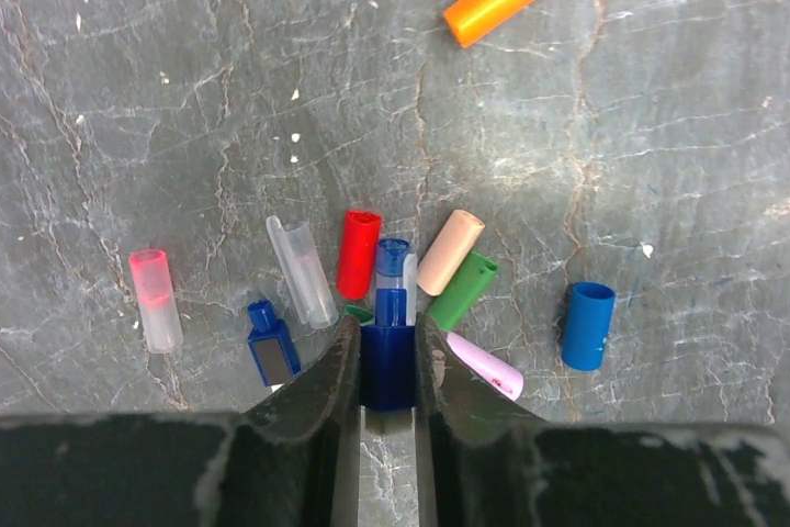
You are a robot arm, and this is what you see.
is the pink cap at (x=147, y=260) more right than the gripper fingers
No.
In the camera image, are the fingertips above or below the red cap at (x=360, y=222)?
Below.
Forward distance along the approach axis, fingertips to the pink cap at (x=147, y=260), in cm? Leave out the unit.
2.8
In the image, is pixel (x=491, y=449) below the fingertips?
Yes.
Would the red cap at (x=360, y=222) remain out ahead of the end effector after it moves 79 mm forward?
No.
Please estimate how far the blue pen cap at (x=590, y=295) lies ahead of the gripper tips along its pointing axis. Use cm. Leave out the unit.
2.1
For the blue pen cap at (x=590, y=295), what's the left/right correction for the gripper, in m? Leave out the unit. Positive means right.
0.074
